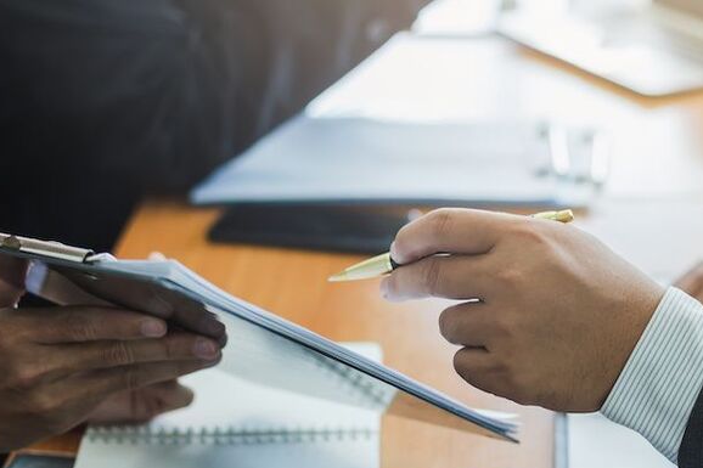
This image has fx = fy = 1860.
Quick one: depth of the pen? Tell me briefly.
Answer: 87.4 cm.
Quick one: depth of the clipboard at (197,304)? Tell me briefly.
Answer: 82.7 cm.
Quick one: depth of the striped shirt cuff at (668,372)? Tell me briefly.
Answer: 84.4 cm.
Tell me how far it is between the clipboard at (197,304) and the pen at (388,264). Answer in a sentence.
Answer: It comes to 9.7 cm.
